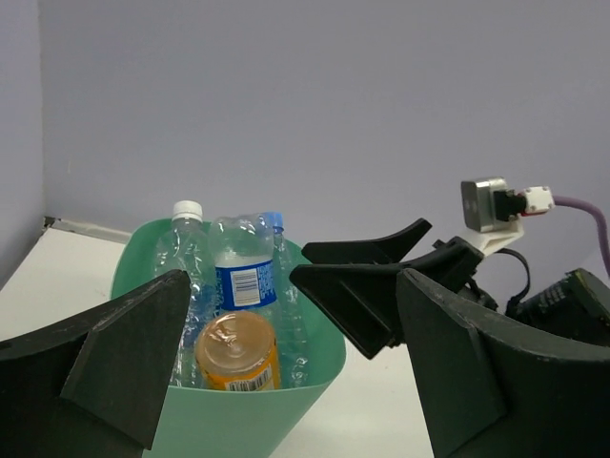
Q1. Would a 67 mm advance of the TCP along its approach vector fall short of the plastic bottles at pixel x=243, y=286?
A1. yes

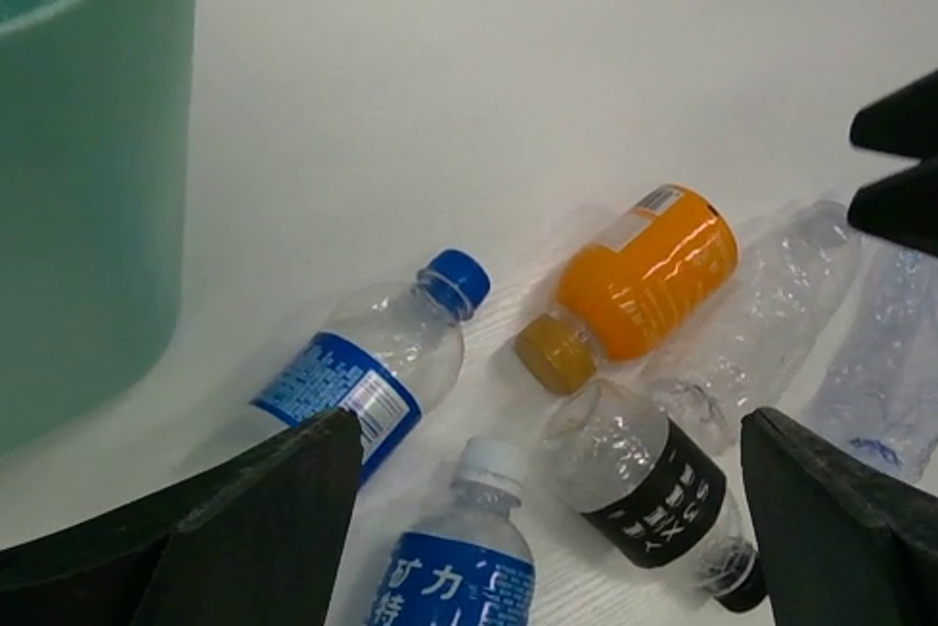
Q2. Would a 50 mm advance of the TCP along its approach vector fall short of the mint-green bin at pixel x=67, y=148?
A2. no

